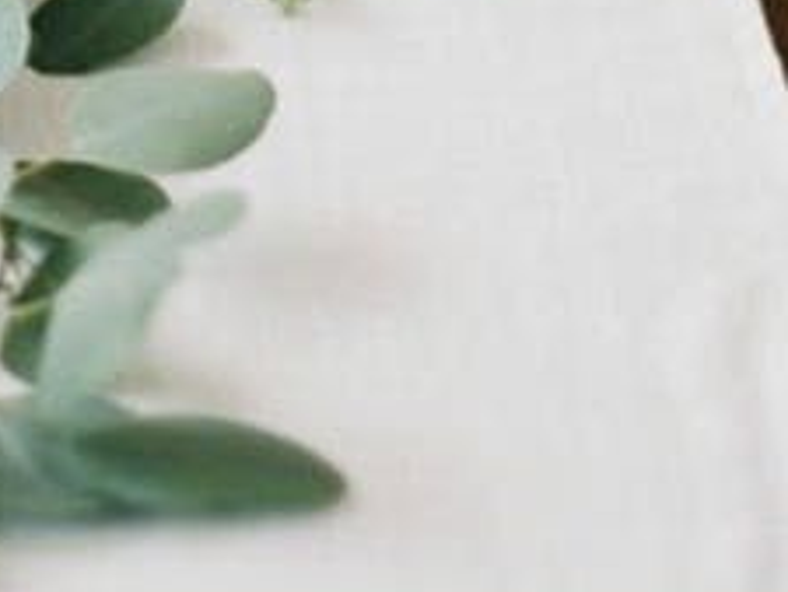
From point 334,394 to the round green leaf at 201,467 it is 0.05 m.
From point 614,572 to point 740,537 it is 0.03 m.
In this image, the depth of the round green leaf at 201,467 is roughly 1.27 m.
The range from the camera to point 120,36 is 1.42 m.
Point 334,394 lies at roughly 1.31 m from the camera.
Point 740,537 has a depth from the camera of 1.28 m.
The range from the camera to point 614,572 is 1.27 m.
